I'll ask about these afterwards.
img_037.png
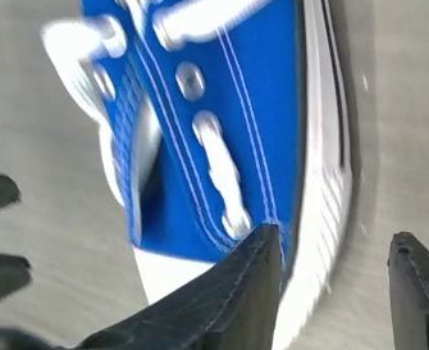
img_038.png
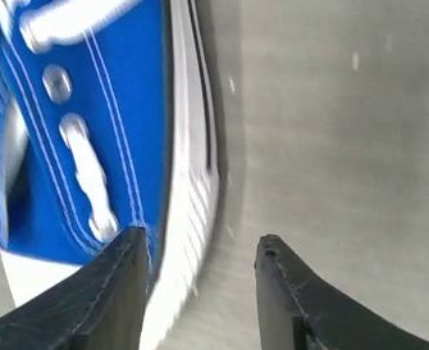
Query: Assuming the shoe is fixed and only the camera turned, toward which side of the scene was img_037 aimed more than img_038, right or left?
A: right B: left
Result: B
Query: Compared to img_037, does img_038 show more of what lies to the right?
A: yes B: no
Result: A
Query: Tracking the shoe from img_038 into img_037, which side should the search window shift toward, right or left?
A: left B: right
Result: B
